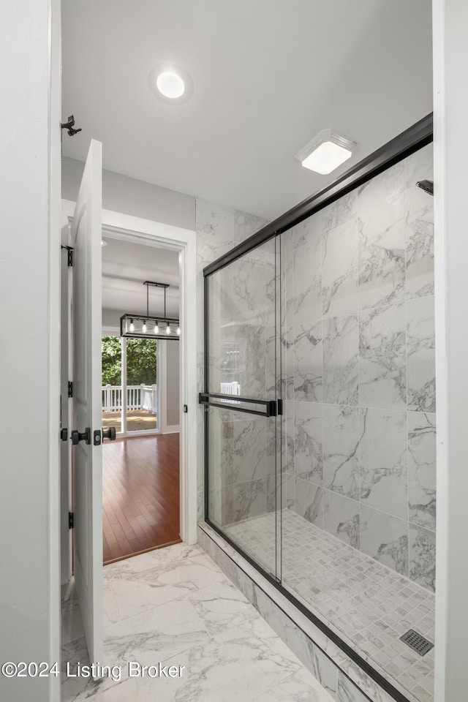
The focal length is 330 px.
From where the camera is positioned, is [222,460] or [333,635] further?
[222,460]

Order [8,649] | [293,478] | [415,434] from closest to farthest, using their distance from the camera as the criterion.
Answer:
[8,649]
[415,434]
[293,478]

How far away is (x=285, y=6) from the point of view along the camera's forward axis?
1166 millimetres

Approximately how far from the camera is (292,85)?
1.48m

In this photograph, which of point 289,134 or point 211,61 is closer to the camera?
point 211,61

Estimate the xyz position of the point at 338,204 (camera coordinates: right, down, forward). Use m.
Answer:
(0.73, -1.03, 2.29)

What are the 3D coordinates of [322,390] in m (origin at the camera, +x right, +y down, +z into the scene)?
(0.64, 0.29, 2.38)

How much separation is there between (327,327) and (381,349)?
46 centimetres

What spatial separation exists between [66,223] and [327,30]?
1.52 metres

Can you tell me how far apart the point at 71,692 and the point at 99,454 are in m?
0.88

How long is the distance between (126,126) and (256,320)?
1.25 metres

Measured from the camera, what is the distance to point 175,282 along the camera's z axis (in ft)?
15.4

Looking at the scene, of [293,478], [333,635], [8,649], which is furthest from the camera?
[293,478]

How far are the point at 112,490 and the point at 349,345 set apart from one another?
2.82 metres

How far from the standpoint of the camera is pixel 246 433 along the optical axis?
6.57 ft

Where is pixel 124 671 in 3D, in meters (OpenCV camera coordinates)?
(-0.44, 1.29, 1.31)

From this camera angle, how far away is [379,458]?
1.97 meters

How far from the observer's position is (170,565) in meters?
1.99

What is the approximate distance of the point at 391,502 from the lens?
188cm

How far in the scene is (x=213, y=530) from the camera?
2180mm

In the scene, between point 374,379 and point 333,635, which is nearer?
point 333,635

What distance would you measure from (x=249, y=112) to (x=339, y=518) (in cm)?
247

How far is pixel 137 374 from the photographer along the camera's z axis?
7438 mm
